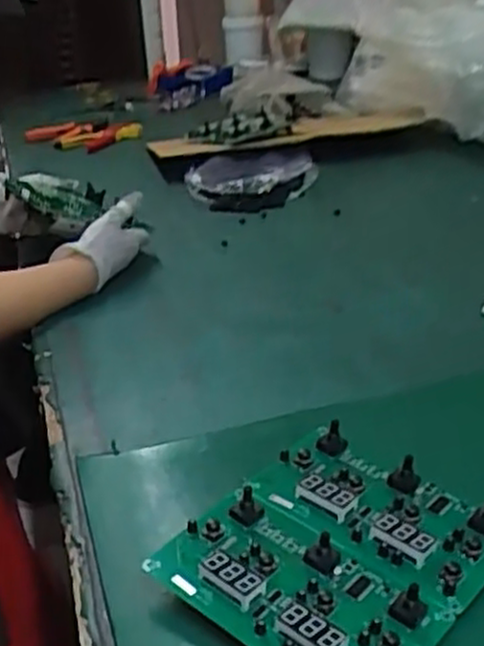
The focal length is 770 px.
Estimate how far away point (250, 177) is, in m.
1.25
